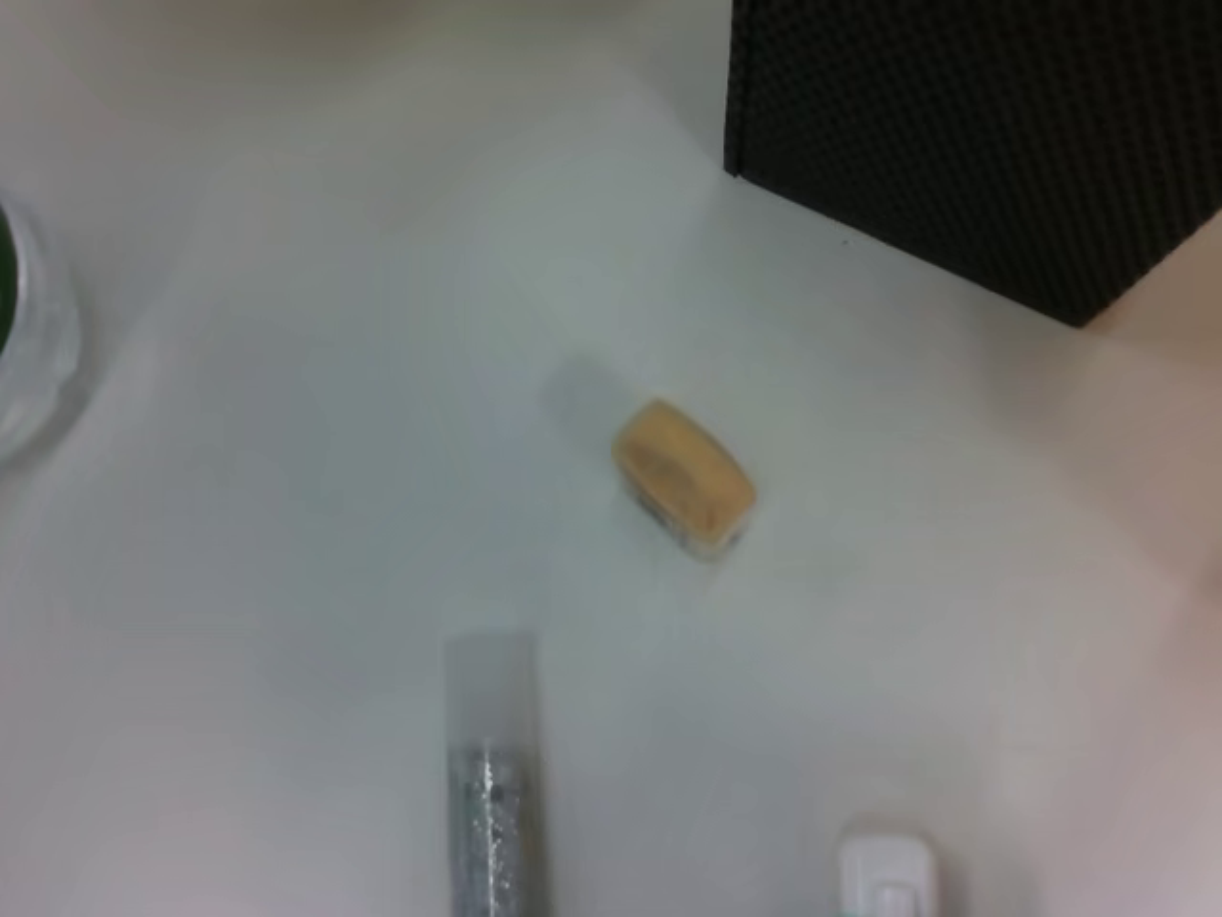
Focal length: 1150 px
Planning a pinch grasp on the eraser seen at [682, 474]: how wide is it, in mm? About 15mm.
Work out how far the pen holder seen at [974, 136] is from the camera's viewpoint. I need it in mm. About 164mm.
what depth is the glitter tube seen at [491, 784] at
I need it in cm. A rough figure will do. About 19cm.
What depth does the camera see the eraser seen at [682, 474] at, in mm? About 174mm.
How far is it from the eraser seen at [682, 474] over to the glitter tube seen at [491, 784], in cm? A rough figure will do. About 6cm.
